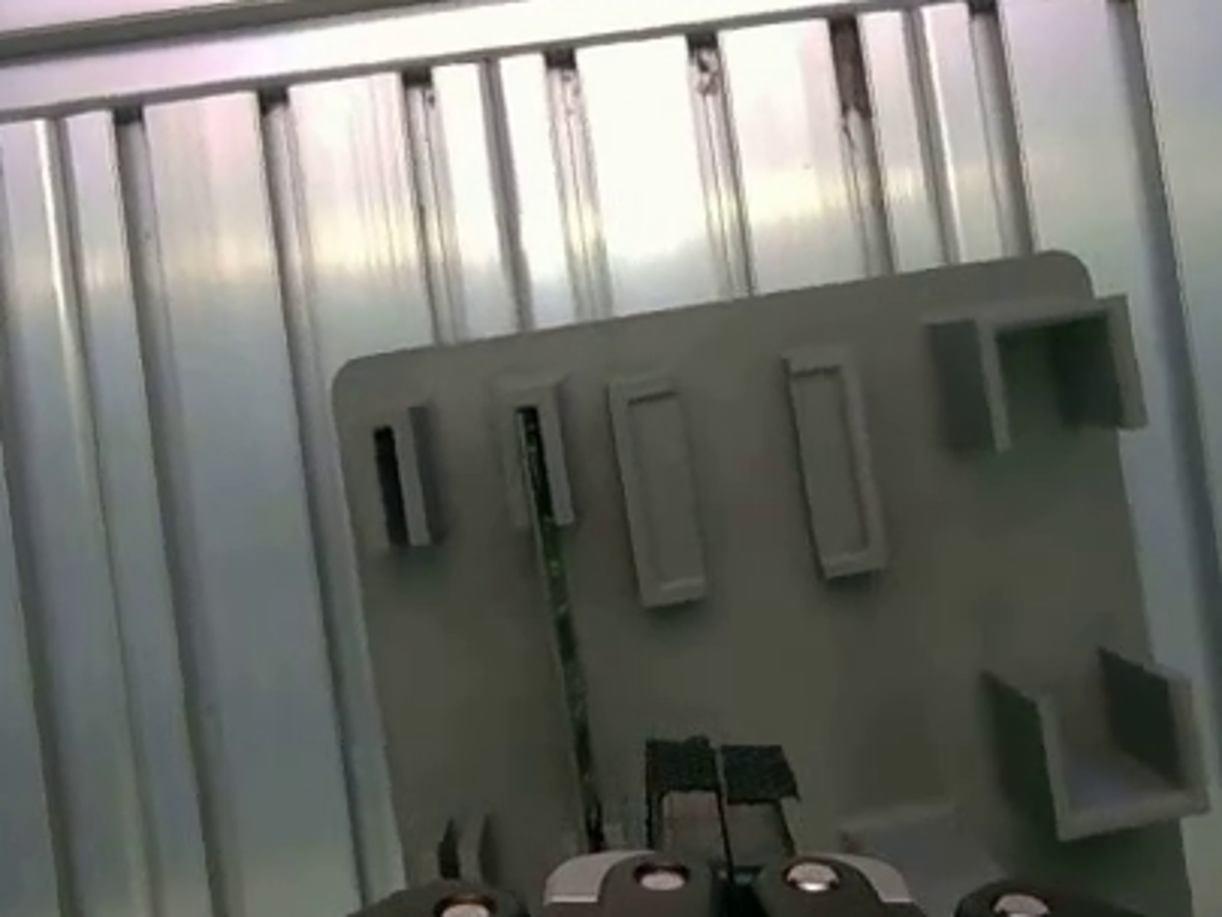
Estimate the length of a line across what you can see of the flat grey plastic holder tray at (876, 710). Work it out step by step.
Actual span ≈ 20.4 cm
Edge pixels: (381, 698), (1135, 581)
Apparent span = sqrt((1135 - 381)^2 + (698 - 581)^2) = 763 px
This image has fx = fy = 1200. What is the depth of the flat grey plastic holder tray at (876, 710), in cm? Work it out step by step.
Depth = focal length * actual span / apparent span = 1200 * 20.4 / 763 = 32.1 cm
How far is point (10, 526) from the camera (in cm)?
31.9
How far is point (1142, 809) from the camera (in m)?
0.28
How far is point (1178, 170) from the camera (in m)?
0.34
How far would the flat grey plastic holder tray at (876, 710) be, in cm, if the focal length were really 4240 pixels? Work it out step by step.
Depth = focal length * actual span / apparent span = 4240 * 20.4 / 763 = 113.4 cm
